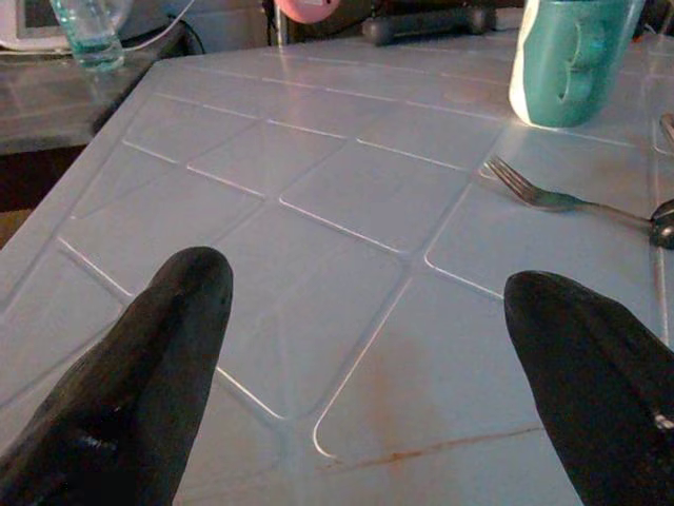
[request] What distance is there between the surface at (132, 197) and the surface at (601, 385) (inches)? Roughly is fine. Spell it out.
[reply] Twelve inches
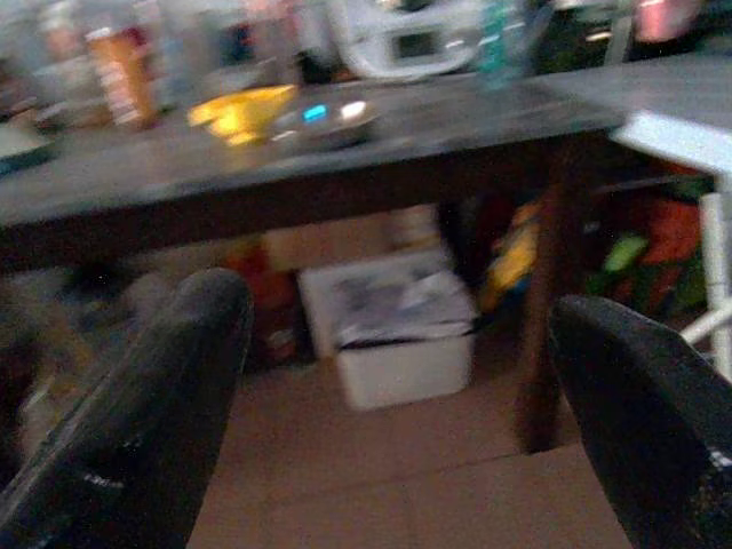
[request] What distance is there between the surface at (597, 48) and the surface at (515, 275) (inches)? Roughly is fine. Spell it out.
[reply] Nineteen inches
